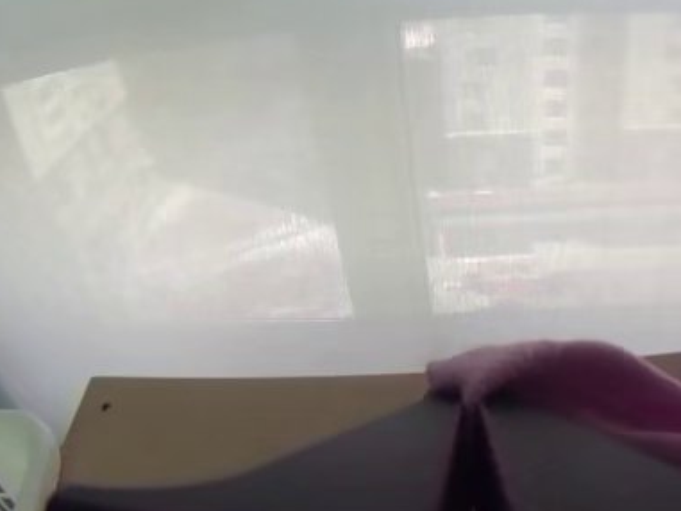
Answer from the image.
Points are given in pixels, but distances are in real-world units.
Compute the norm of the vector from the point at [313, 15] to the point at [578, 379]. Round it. 41 cm
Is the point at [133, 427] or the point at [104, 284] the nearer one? The point at [133, 427]
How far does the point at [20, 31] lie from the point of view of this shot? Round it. 49 cm
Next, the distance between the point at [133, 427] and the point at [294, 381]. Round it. 11 cm
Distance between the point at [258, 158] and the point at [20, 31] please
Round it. 26 cm
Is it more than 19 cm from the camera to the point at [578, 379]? No
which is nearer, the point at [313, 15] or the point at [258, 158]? The point at [313, 15]
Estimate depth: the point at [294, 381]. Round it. 38 cm
